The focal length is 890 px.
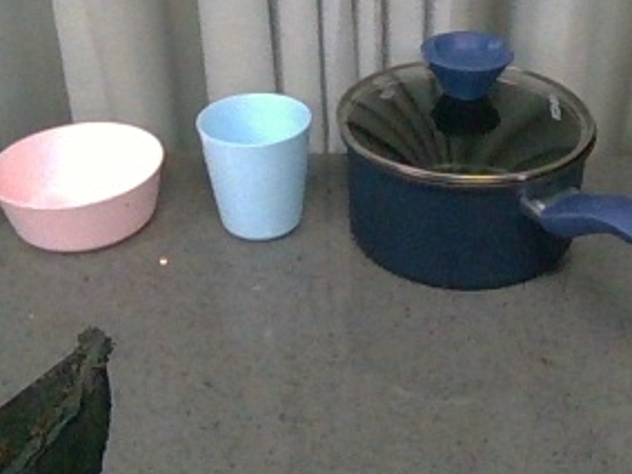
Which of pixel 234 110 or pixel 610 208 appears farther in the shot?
pixel 234 110

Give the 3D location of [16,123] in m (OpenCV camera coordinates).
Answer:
(-0.245, -0.095, 0.748)

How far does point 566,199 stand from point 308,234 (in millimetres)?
191

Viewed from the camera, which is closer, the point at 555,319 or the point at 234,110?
the point at 555,319

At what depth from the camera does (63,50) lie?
683 millimetres

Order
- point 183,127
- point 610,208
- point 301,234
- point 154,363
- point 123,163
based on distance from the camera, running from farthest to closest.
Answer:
1. point 183,127
2. point 123,163
3. point 301,234
4. point 154,363
5. point 610,208

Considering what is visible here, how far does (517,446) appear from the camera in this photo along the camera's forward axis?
0.453 meters

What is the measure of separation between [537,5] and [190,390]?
1.244ft

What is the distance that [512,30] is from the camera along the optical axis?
2.227ft

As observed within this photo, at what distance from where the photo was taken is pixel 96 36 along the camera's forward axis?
66.4 centimetres

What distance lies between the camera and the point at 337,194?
2.173 ft

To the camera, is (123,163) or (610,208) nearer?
(610,208)

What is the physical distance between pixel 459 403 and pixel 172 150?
37.0 centimetres

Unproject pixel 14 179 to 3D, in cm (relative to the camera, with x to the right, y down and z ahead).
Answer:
(-21.1, -4.2, 64.1)

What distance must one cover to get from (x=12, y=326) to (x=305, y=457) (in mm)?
209

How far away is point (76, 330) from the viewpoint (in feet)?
1.787

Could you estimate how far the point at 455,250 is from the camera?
1.782 ft

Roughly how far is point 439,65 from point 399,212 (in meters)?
0.095

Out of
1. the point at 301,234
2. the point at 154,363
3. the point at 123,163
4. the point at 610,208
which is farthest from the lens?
the point at 123,163

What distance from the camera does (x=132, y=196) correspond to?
60.4 cm

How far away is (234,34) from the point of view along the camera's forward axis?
660 millimetres

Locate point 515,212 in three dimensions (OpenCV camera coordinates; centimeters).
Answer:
(12.0, -1.5, 52.5)

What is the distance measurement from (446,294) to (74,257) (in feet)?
0.816
